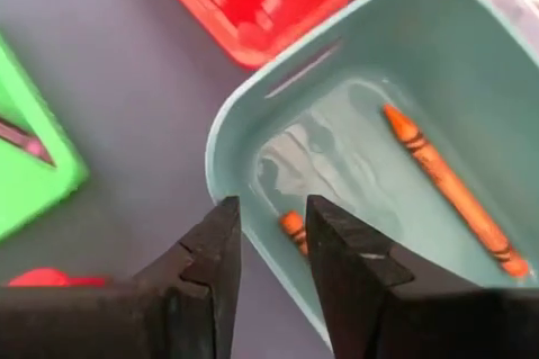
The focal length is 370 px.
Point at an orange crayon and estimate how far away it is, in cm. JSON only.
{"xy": [448, 184], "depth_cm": 15.6}
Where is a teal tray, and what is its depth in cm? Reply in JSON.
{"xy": [510, 111], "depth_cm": 12.7}
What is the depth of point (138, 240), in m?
0.159
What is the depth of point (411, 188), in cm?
16.2
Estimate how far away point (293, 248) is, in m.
0.158
